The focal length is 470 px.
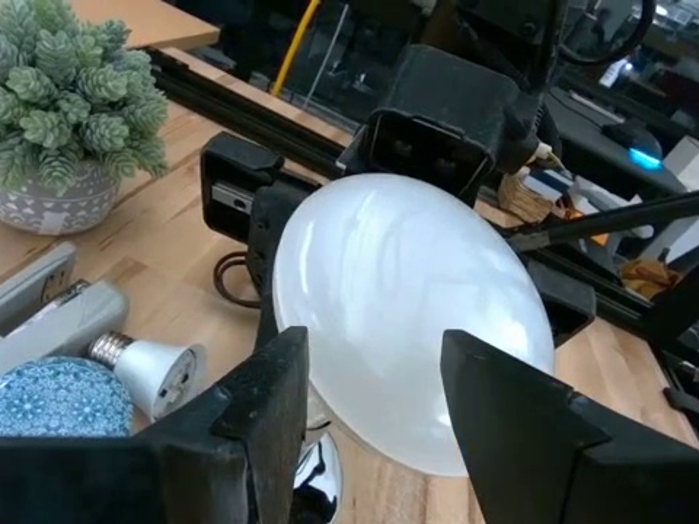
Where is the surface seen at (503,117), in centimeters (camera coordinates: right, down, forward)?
(5.8, -5.5, 18.3)

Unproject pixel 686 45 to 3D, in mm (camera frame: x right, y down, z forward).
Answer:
(2094, -1348, 3076)

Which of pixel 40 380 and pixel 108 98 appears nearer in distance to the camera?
pixel 40 380

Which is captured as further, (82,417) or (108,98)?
(108,98)

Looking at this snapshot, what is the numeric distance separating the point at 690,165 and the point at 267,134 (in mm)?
2562

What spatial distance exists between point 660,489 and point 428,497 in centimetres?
27.1

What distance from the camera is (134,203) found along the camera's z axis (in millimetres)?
382

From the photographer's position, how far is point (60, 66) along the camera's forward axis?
9.85 inches

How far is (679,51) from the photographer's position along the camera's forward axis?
3.099 metres

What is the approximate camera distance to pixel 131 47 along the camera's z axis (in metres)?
0.648

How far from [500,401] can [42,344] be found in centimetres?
22.9

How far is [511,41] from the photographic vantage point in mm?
212

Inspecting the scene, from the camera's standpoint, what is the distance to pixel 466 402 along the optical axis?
0.089 m

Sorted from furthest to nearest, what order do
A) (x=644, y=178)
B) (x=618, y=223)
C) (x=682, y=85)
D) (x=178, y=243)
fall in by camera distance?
(x=682, y=85)
(x=644, y=178)
(x=618, y=223)
(x=178, y=243)

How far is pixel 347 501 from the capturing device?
262mm

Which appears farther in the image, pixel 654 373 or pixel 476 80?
pixel 654 373

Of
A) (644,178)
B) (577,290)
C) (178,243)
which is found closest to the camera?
(577,290)

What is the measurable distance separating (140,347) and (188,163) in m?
0.271

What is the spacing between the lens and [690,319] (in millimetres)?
564

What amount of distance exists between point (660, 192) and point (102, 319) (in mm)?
875

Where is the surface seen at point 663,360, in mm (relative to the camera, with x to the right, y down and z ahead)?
(365, 115, 569)

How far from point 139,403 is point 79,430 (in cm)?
4.3

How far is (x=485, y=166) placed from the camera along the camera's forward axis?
0.604ft
